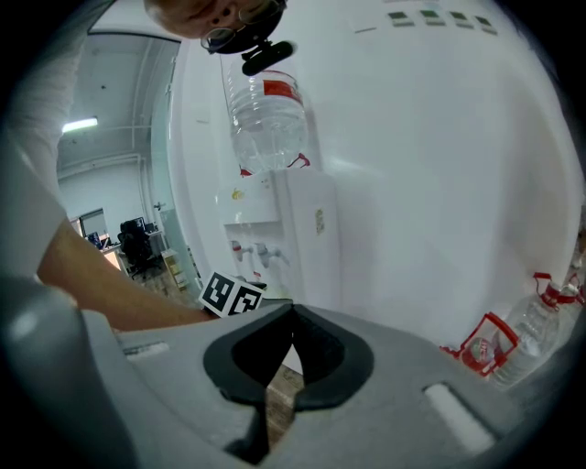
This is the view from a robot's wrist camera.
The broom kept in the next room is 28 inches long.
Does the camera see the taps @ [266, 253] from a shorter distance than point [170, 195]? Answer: yes
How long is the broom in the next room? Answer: 28 inches.
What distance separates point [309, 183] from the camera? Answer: 30.9 centimetres
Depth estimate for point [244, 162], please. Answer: 38.3 centimetres
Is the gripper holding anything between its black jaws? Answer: No, there is nothing between the gripper's black jaws.
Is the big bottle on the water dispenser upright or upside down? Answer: Upside down.
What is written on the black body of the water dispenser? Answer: The dispenser's body is white, not black.
